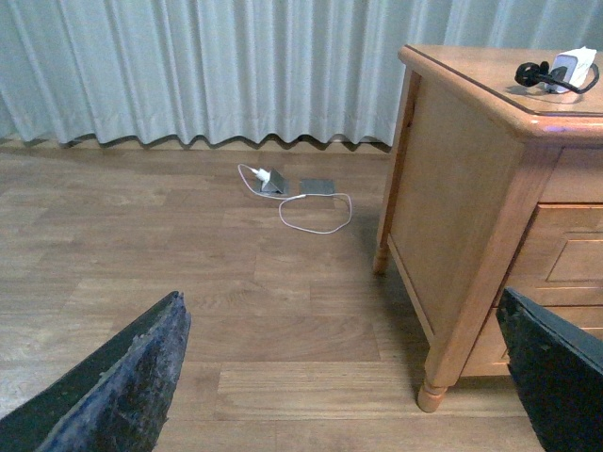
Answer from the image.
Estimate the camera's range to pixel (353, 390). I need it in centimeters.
67.8 centimeters
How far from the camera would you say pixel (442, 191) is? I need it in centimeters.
55.0 centimeters
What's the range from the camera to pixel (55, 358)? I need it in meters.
0.720 meters
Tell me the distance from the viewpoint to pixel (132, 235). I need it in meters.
1.053 meters
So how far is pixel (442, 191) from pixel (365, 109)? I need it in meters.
1.102 meters
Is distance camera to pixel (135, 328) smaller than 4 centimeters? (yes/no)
no
